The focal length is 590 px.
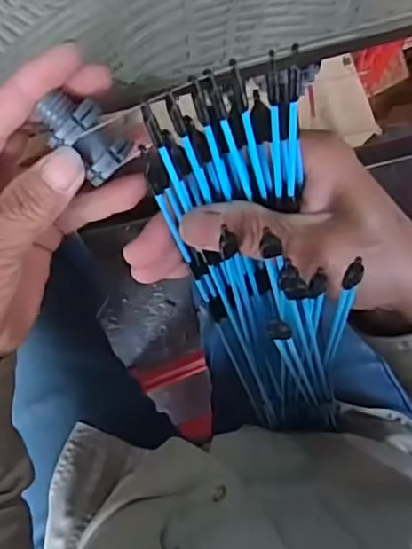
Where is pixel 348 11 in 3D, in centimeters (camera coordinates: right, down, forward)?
(7.4, -13.9, 31.0)

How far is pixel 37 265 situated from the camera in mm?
258

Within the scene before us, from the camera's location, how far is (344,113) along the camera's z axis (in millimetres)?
892

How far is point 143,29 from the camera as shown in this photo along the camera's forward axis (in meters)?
0.311

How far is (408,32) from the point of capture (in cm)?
32.5

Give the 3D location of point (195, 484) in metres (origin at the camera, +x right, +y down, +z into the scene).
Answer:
(-0.008, 0.140, 0.404)

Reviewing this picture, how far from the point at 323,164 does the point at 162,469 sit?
278mm

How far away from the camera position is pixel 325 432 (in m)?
0.451

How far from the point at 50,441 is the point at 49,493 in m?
0.043

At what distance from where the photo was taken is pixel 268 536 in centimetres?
26.3

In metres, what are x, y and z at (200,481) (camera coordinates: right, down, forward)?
(-0.005, 0.138, 0.404)

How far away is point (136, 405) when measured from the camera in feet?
1.822

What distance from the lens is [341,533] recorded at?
10.28 inches

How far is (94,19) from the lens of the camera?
0.309 m

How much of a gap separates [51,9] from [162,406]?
0.826 metres

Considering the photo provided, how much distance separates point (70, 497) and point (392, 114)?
818 millimetres
